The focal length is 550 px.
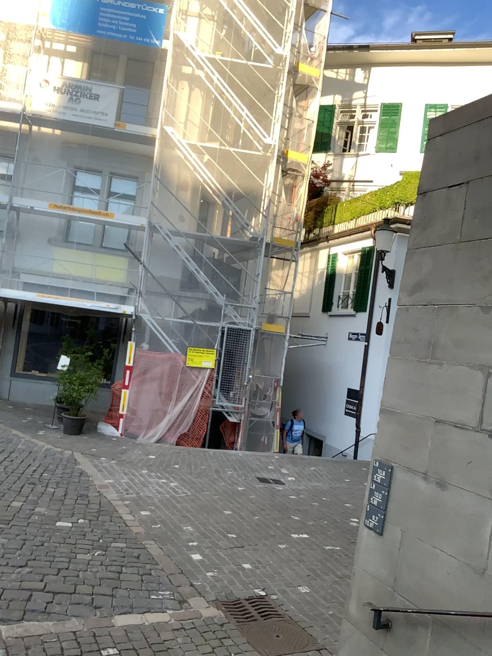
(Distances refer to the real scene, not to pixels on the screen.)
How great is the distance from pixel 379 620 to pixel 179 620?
6.92ft

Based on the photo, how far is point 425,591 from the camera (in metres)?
2.46

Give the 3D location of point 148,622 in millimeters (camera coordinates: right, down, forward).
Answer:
(-728, 2280, 4141)

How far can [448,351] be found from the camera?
2.60 m

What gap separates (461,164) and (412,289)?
2.19 ft

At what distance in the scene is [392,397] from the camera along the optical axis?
289cm

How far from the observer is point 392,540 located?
107 inches

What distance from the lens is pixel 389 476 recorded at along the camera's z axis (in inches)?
110

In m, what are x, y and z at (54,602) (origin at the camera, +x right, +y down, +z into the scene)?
(-1.48, 2.17, 4.23)

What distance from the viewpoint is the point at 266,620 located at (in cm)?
445

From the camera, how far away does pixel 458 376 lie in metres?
2.52

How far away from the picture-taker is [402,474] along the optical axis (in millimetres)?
2723

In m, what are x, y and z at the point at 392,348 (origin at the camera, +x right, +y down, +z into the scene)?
(0.79, 0.15, 2.95)

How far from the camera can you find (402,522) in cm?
266
